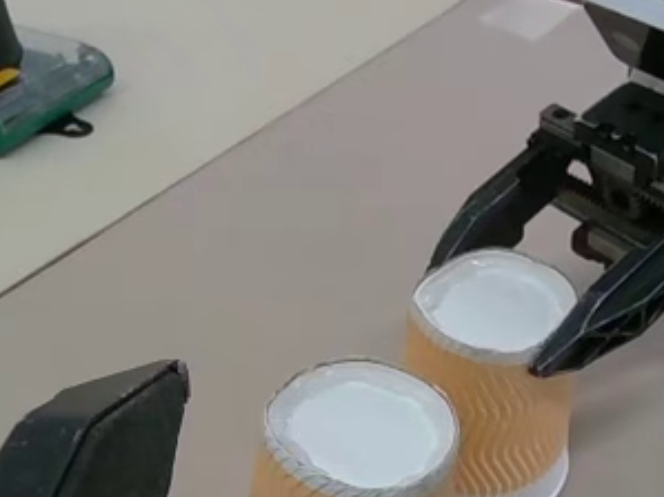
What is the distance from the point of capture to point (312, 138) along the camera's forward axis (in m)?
0.545

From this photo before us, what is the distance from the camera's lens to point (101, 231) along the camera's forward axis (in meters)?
0.448

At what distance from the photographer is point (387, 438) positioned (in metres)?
0.226

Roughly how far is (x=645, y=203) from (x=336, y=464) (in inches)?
6.37

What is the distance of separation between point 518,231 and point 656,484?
4.42 inches

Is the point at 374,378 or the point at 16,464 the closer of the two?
the point at 16,464

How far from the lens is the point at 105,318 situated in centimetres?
38.9

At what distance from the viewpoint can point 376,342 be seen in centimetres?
38.3

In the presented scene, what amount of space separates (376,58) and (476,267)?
0.386m

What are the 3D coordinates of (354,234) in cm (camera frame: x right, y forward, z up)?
(1.2, 45.7, 0.7)

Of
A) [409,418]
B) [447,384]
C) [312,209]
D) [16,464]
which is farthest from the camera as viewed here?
[312,209]

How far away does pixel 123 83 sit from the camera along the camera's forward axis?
1.944 feet

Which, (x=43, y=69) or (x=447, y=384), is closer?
(x=447, y=384)

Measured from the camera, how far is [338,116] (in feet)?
1.874

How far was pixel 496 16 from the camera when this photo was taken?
0.763 metres

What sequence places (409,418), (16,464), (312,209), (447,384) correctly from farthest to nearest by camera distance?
(312,209), (447,384), (409,418), (16,464)

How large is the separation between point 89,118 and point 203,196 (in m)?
0.113

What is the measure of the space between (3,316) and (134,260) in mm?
66

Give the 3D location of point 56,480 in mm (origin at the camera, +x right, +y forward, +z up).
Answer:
(-22, 70, -19)

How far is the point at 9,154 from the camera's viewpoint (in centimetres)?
50.4

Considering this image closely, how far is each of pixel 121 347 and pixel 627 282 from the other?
20.9 cm

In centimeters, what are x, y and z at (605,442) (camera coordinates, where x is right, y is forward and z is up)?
(10.9, 33.9, -7.8)

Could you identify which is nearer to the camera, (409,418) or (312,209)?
(409,418)
